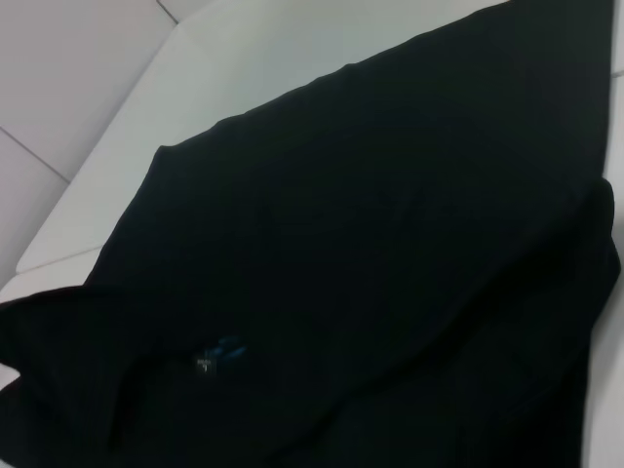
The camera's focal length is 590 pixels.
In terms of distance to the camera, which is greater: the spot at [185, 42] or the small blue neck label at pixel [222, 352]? The spot at [185, 42]
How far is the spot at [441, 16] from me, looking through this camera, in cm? 51.1 centimetres
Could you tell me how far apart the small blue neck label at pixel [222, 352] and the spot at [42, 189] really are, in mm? 662 millimetres
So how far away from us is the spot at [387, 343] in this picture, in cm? 30.5 centimetres
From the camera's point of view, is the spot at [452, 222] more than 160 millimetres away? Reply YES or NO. YES
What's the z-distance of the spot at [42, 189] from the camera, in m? 0.923 metres
